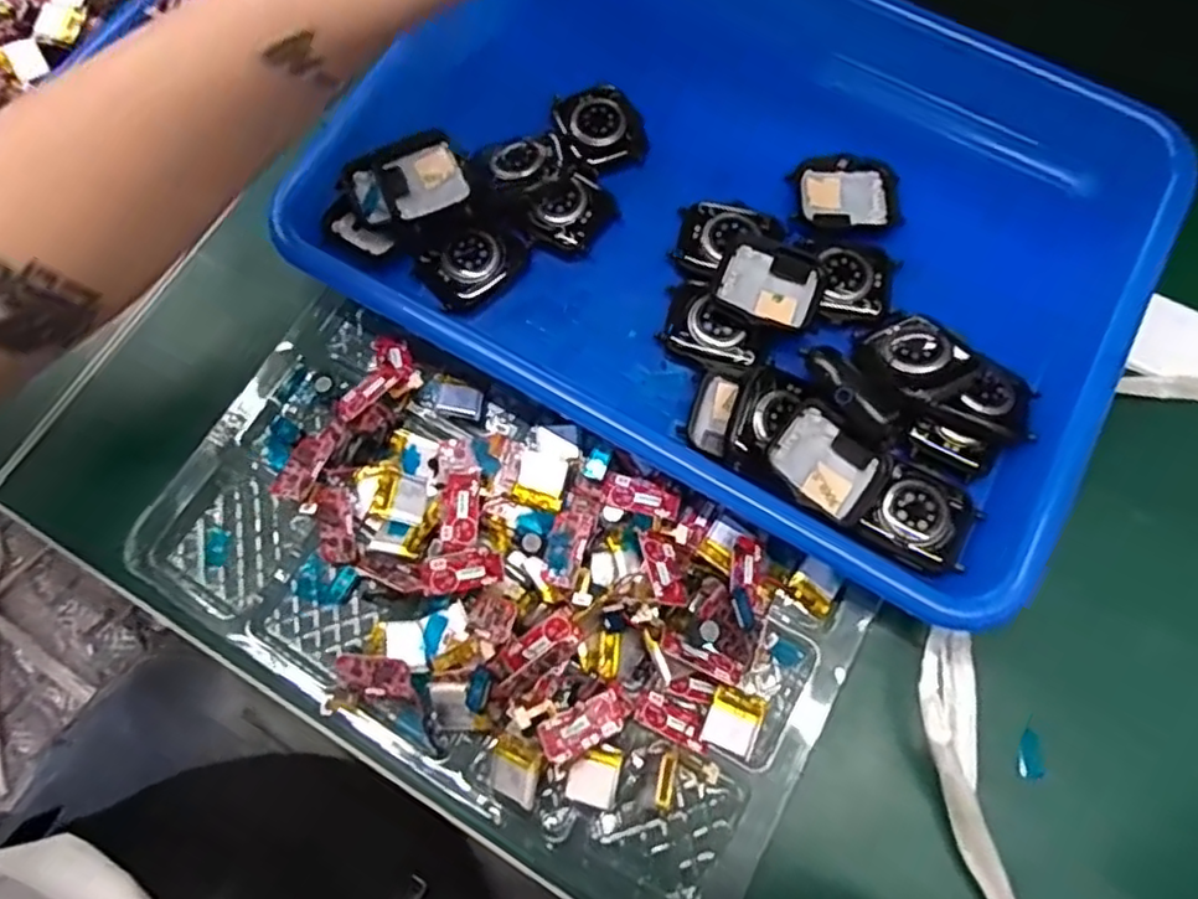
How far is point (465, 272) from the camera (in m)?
0.317
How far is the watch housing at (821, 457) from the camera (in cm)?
28.4
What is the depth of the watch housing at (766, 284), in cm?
31.3
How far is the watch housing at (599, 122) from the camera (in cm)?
34.6
